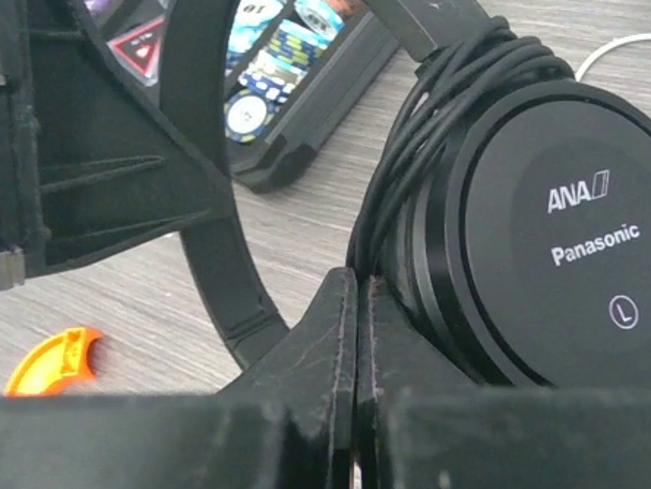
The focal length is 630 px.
How far is the spot at (255,336) beyond the spot at (68,119) as seen from the camera?

The gap is 57 mm.

How much distance separates the camera from the spot at (92,112)?

Approximately 181 mm.

Kindly provide the distance between the spot at (92,112) and the spot at (68,119).

Close to 8 mm.

